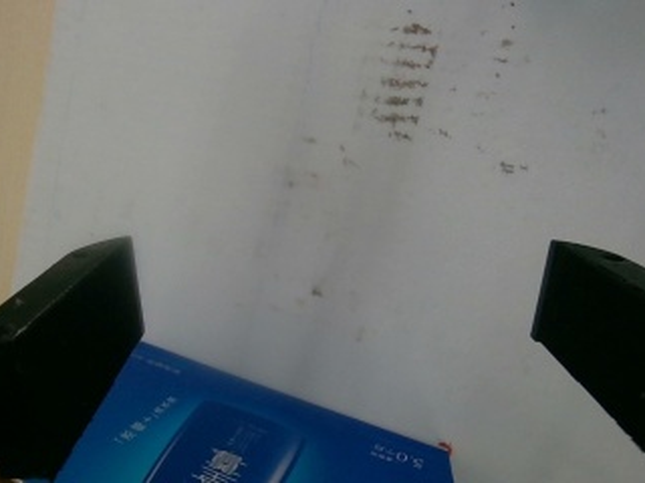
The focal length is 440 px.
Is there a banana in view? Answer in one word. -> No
Distance, the surface at (x=37, y=381) to the surface at (x=478, y=119)? -> Looks like 27.3cm.
So how far is the carton @ (x=259, y=431) from the surface at (x=281, y=246)? -> That's roughly 11.9cm.
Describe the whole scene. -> Two black gripper fingers reach in from the left and right edges over a white surface with brown smudges and faint grey streaks. A blue printed package with white writing lies at the bottom, partly out of view. A strip of tan surface shows along the upper left edge.
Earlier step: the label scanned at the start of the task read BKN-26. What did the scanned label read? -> BKN-26
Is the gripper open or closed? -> It is open.
Does the surface at (x=428, y=363) appear closer to the camera than the carton @ (x=259, y=431) in this picture? -> No
